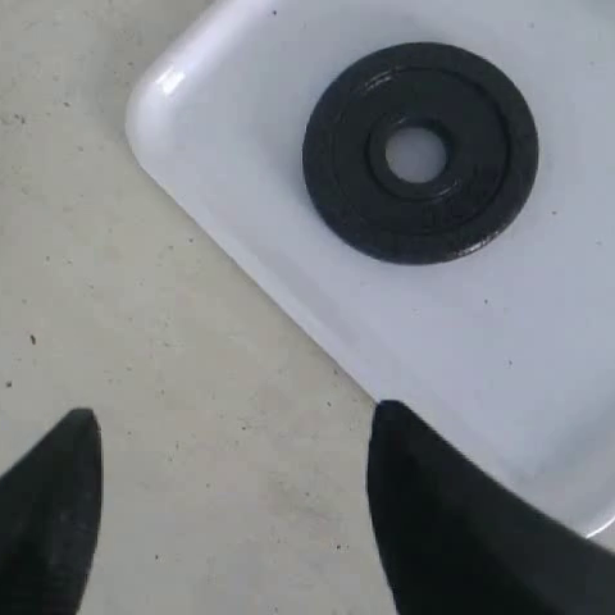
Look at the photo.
The white tray at <514, 342> lies roughly 18.0 cm from the fingertips.
